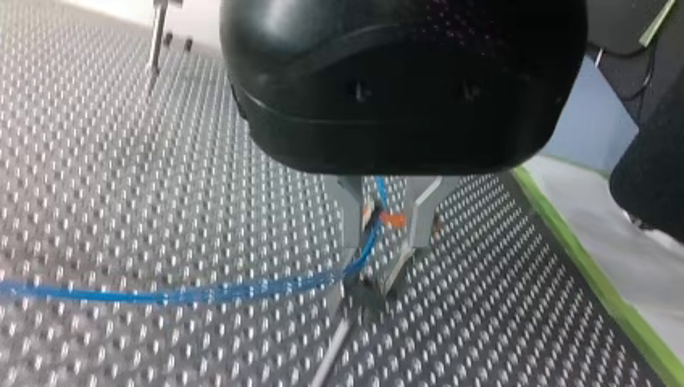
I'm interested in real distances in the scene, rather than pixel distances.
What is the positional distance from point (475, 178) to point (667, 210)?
41.1 centimetres

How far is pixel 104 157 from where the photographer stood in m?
0.448

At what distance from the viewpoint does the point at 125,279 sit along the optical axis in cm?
34.2

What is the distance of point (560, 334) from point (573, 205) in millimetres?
367

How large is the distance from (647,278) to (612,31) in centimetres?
93.0

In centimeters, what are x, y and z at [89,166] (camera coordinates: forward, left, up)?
(43.0, 22.4, 3.3)

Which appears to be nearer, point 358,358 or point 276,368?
point 276,368

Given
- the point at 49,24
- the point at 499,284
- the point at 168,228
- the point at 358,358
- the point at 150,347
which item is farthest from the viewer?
the point at 49,24

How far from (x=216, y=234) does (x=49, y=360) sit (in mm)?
162

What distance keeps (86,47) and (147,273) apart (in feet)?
1.322

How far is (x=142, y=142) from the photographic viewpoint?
48.8cm

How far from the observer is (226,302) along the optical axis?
0.358 m

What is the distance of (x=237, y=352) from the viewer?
0.325 m

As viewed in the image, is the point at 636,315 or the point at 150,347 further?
the point at 636,315

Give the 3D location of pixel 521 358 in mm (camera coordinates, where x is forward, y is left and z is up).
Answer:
(424, -151, -133)

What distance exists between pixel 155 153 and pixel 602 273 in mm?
544

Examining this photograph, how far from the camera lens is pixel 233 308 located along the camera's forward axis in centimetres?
35.5

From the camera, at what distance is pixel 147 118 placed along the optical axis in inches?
20.87

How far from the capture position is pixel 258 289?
379mm

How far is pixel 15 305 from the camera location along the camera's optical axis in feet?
0.975

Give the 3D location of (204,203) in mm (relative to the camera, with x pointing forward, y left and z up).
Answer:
(443, 128, 0)

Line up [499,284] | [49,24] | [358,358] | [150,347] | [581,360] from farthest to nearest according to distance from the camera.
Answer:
[49,24] → [499,284] → [581,360] → [358,358] → [150,347]

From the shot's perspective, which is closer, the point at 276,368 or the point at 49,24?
the point at 276,368
